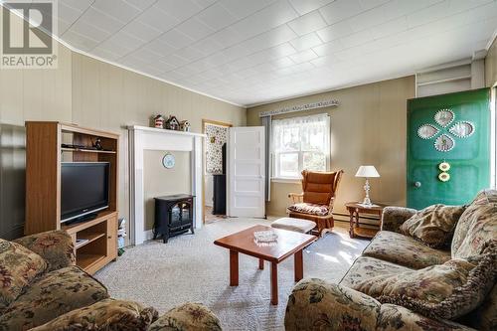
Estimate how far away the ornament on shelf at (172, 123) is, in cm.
386.3
